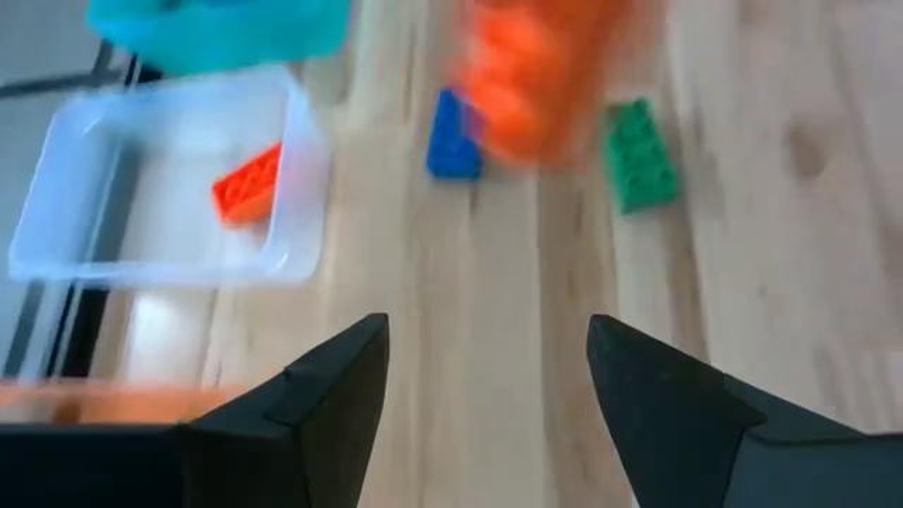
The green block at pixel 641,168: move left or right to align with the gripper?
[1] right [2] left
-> 2
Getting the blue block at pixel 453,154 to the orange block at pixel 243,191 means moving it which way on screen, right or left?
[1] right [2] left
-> 2
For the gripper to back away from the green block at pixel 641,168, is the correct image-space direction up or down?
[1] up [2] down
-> 2
